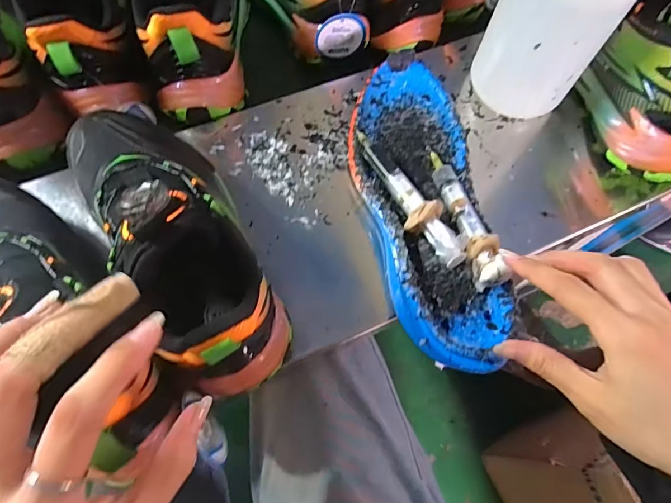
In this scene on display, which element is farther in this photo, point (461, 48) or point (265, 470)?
point (461, 48)

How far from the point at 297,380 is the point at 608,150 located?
35.3cm

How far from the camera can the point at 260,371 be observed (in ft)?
0.92

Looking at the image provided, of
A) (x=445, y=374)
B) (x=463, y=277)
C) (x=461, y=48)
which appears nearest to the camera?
(x=463, y=277)

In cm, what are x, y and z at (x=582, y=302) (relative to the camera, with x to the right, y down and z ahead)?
(14.3, 3.0, 25.4)

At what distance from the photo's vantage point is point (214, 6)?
376 millimetres

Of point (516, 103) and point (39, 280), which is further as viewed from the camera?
point (516, 103)

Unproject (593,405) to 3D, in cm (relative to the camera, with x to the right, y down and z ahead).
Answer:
(14.6, 8.7, 24.8)

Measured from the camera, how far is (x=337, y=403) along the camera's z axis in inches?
15.20

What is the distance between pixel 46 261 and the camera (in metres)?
0.26

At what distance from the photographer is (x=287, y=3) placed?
44.6cm

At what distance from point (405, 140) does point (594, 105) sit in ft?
0.61

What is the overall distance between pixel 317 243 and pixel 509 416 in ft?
2.82

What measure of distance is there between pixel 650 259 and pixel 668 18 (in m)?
1.06

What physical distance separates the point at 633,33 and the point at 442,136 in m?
0.17

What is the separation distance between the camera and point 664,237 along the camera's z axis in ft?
3.83

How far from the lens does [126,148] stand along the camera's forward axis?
319 mm

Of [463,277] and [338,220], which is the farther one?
[338,220]

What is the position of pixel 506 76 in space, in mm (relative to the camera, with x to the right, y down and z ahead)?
(153, -157, 394)

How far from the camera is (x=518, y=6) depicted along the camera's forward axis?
35.1 cm

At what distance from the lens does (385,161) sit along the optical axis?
349 mm

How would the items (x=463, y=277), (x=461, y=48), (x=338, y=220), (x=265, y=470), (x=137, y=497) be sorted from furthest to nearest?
(x=461, y=48) → (x=265, y=470) → (x=338, y=220) → (x=463, y=277) → (x=137, y=497)

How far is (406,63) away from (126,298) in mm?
328
